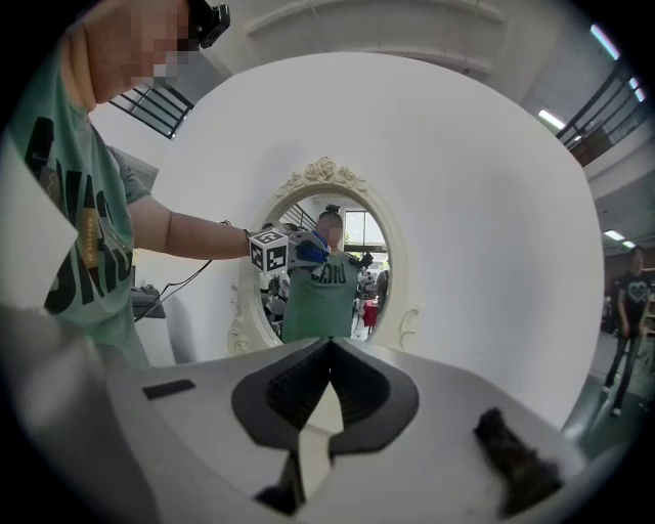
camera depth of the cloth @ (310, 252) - 42.4 centimeters
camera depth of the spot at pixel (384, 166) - 40.6 centimeters
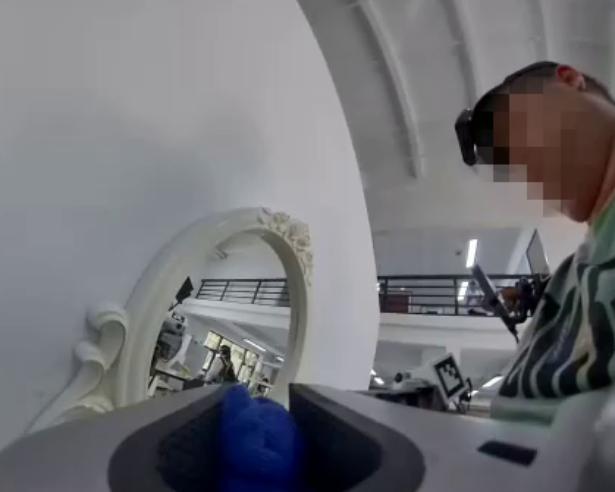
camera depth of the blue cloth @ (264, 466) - 6.3 centimeters
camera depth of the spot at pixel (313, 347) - 68.6 centimeters
